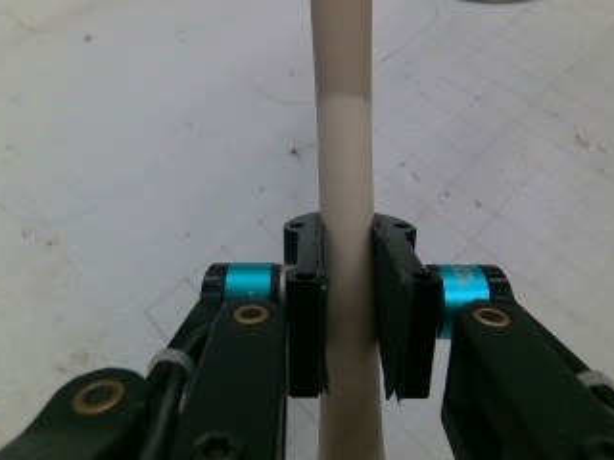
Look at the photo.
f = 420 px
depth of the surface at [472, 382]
6.4 cm
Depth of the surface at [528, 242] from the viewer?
17.8 cm
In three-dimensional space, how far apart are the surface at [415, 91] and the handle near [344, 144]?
15.3 cm
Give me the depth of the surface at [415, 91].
22.8 cm
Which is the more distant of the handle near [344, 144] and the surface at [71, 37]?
the surface at [71, 37]
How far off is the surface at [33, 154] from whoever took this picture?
19.7 cm
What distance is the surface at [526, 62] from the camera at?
24.4 cm
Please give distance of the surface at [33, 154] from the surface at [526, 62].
27.3 cm
